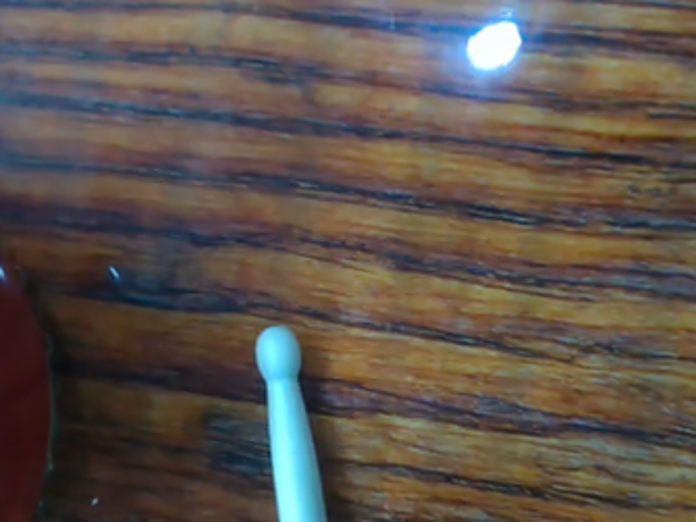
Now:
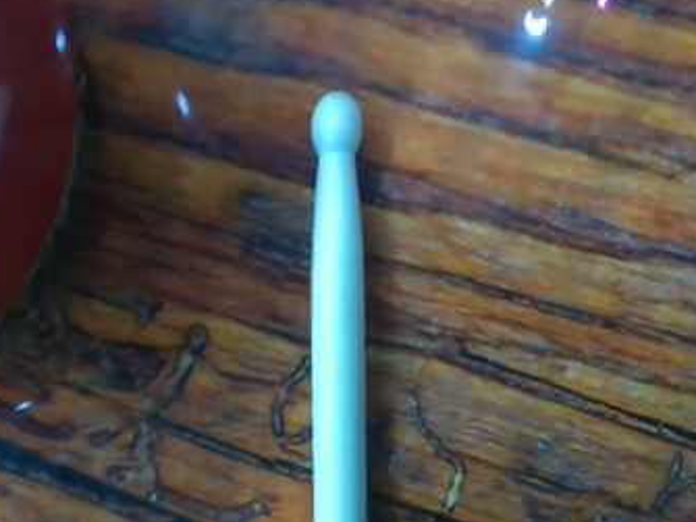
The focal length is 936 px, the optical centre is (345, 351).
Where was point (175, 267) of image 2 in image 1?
[154, 489]
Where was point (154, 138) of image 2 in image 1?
[120, 379]
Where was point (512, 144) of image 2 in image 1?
[430, 347]
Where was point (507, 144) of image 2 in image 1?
[427, 348]
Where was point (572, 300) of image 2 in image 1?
[502, 476]
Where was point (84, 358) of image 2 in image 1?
out of view
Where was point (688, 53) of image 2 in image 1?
[569, 252]
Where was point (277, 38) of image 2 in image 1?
[215, 279]
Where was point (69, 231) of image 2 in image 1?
[57, 469]
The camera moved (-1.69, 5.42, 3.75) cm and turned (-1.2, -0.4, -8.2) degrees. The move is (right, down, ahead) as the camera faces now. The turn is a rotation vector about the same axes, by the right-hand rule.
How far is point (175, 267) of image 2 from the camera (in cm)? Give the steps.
Match in image 1: (154, 489)
Lens distortion: small
With the camera's turn undone = (154, 489) rotated by (1.2, 0.4, 8.2) degrees = (145, 441)
Parallax in y = 441 − 267 = 174 px
Pixels from centre = 441 − 351 = 90 px
Depth = (focal length × move down − pixels from centre × move ahead) ÷ parallax = (936 × 5.42 − 90 × 3.75) ÷ 174 = (5073.12 − 337.5) ÷ 174 = 4735.62 ÷ 174 = 27.2 cm
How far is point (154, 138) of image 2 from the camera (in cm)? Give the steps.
Match in image 1: (120, 379)
Lens distortion: small
With the camera's turn undone = (120, 379) rotated by (1.2, 0.4, 8.2) degrees = (127, 328)
Parallax in y = 328 − 138 = 190 px
Pixels from centre = 328 − 351 = -23 px
Depth = (focal length × move down − pixels from centre × move ahead) ÷ parallax = (936 × 5.42 − (-23) × 3.75) ÷ 190 = (5073.12 − (-86.25)) ÷ 190 = 5159.37 ÷ 190 = 27.2 cm
